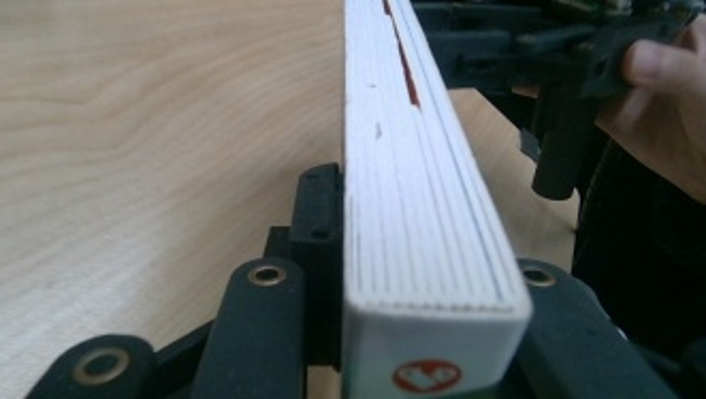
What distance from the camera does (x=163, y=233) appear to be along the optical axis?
17.2 cm

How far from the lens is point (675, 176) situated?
0.839 feet

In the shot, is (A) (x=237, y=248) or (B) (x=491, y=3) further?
(B) (x=491, y=3)

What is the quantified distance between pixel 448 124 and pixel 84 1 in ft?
0.722

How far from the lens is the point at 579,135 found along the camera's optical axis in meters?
0.253

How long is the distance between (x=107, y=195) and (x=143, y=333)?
54 mm

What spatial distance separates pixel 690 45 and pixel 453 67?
11.8cm

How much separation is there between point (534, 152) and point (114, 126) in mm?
376

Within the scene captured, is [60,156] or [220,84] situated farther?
[220,84]

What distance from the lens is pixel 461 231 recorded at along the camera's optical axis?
61 millimetres

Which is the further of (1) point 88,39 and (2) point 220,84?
(2) point 220,84

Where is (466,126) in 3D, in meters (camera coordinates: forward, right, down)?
(0.396, 0.095, -0.062)

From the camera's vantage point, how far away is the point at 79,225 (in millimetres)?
155

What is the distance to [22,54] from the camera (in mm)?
179

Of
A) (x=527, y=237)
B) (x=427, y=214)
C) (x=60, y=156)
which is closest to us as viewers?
(x=427, y=214)

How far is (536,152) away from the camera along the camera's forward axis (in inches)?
17.72

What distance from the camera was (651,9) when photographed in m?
0.213

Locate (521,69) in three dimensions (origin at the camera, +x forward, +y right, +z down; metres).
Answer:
(0.198, 0.071, -0.055)

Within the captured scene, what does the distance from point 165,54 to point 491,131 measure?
29.6 cm

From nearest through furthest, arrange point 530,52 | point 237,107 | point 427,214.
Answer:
point 427,214 → point 530,52 → point 237,107

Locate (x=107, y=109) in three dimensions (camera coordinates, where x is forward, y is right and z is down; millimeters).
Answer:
(188, -104, -38)

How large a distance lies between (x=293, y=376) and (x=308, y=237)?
3.0 cm

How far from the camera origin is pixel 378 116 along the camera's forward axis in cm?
8.0
